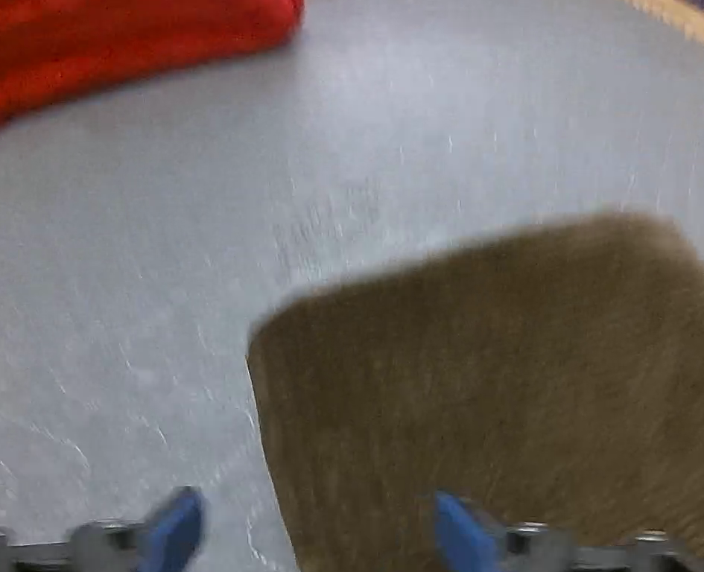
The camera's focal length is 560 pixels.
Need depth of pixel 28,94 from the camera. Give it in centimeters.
63.8 centimeters
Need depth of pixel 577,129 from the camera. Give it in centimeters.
52.8 centimeters
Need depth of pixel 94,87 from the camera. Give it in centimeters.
67.2 centimeters
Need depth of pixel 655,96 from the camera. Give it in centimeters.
58.9 centimeters
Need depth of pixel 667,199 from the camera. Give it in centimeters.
44.3 centimeters
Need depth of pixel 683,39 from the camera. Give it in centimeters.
74.9 centimeters
